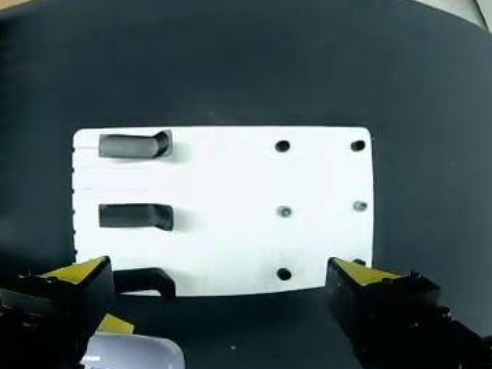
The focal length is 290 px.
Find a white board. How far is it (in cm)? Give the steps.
Location: (228, 184)
Opposite edges: (223, 127), (223, 295)
Size in pixels = 295 - 127 = 168 px
True size ≈ 15.8 cm
Depth = focal length · true size / size in pixels = 290 · 15.8 / 168 = 27.3 cm
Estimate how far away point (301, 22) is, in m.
0.294
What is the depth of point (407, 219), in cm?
27.6
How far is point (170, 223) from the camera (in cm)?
22.2
